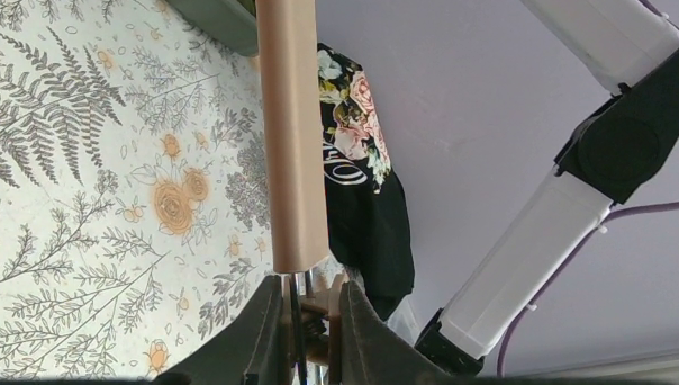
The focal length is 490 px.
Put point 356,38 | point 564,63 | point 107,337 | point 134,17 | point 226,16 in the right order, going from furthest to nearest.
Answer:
point 356,38 > point 564,63 > point 226,16 > point 134,17 > point 107,337

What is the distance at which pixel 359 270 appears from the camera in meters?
0.671

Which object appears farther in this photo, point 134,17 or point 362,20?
point 362,20

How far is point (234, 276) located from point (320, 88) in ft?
1.072

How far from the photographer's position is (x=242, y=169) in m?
0.491

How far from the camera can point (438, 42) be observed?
717mm

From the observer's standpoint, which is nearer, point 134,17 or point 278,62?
point 278,62

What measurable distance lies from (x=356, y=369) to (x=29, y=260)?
25.1cm

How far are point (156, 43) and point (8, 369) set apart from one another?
0.976ft

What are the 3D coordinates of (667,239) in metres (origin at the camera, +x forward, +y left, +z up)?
(0.711, -0.475, -0.068)

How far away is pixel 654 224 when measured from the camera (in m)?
0.710

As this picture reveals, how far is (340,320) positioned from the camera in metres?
0.108

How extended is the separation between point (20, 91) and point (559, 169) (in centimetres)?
41.1

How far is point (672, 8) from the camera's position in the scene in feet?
2.083

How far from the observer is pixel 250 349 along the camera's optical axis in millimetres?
87

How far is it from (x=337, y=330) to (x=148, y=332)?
0.820 feet

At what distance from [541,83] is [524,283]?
362mm

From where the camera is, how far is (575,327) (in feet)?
2.563

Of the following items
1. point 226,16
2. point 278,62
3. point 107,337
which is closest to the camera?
point 278,62

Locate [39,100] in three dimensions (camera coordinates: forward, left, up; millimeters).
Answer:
(298, 189, 58)

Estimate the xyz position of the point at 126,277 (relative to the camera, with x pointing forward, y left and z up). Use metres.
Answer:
(0.315, 0.143, -0.057)

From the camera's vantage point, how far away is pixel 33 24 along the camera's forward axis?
0.313 metres

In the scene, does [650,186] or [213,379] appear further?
[650,186]
